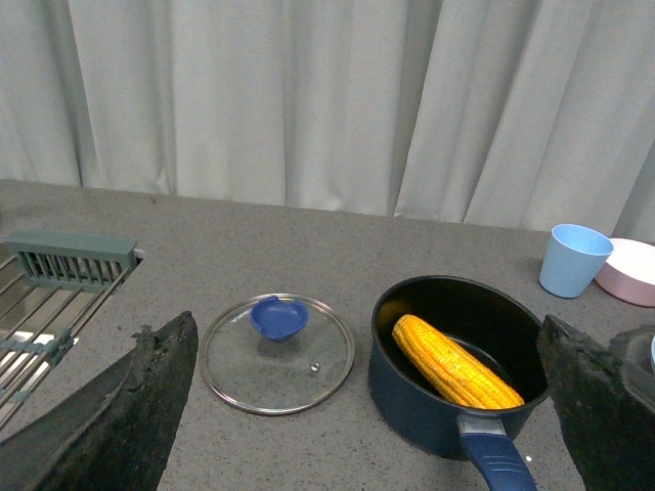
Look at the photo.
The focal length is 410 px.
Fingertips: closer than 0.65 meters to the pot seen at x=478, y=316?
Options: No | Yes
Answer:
Yes
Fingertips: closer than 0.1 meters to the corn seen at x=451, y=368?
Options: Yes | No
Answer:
No
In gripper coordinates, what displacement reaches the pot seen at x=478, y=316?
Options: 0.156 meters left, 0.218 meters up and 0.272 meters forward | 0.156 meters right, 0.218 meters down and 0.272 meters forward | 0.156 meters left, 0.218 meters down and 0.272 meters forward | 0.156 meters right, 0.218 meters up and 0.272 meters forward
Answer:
0.156 meters right, 0.218 meters down and 0.272 meters forward
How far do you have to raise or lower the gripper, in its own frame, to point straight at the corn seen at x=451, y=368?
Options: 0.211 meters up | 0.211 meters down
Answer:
0.211 meters down
